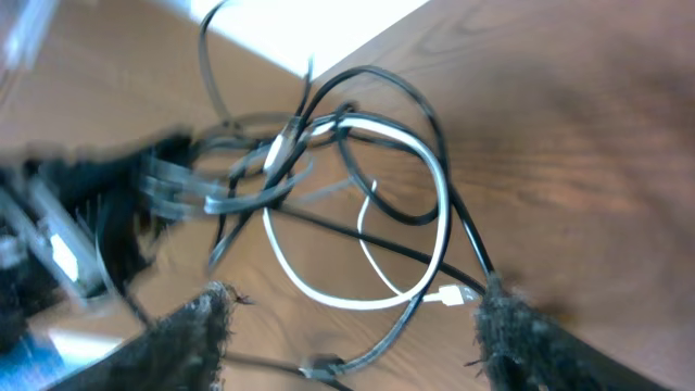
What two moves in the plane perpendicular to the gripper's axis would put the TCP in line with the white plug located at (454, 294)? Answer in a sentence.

It's 10.1 cm right and 14.9 cm down in the gripper's frame.

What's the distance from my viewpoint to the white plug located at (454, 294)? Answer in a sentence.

The picture puts the white plug located at (454, 294) at a depth of 32.5 cm.

